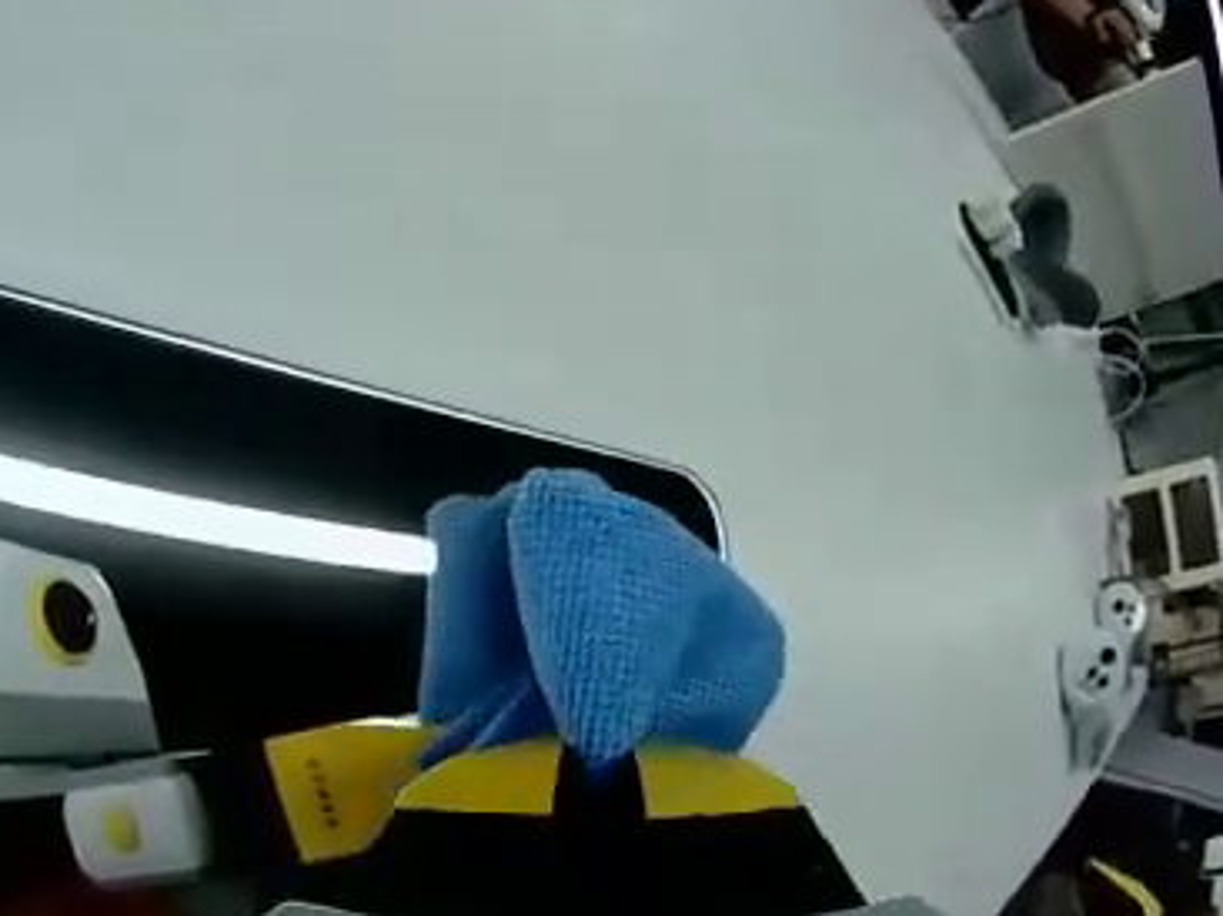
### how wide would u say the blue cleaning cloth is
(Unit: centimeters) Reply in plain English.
From the image, the width of the blue cleaning cloth is estimated at 4.9 centimeters.

